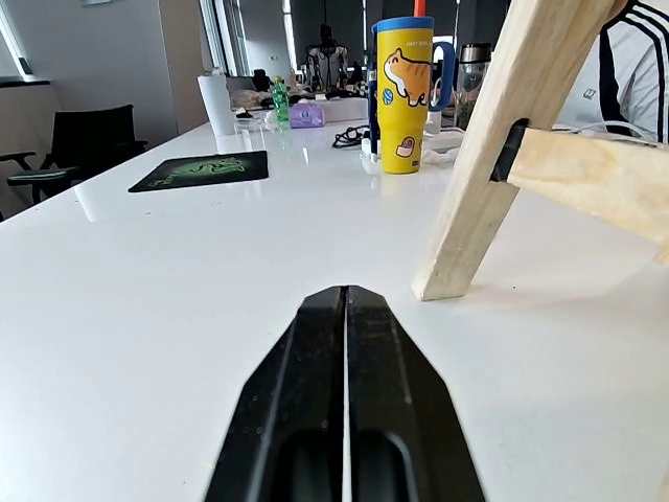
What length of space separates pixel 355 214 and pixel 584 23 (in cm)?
27.7

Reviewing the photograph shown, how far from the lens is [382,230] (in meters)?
0.341

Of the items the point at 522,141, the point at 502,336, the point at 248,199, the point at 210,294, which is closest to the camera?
the point at 522,141

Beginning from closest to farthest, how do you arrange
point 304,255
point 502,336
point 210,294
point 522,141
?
point 522,141
point 502,336
point 210,294
point 304,255

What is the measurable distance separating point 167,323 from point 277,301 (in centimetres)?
7.8

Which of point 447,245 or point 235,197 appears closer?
point 447,245

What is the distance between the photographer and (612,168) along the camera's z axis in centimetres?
11.2

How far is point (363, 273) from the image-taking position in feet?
0.877

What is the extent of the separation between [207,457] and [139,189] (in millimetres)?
536

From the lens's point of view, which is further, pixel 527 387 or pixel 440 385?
pixel 527 387

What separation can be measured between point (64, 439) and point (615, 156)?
0.266 metres

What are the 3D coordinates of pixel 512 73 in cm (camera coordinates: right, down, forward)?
(7.0, -8.1, 12.9)

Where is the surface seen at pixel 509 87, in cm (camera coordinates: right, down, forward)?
(7.0, -7.7, 13.1)

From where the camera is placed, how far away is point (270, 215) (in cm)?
40.1

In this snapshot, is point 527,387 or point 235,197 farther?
point 235,197

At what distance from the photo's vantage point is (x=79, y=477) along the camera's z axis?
0.448 feet

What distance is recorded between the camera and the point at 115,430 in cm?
15.6

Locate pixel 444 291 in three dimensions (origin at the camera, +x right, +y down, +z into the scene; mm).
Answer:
(73, 13, 223)

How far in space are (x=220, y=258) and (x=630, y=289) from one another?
338mm

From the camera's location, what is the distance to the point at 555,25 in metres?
0.121

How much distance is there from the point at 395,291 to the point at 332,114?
3.608 feet

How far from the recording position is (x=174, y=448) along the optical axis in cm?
14.7

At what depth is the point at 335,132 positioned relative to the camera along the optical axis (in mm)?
964
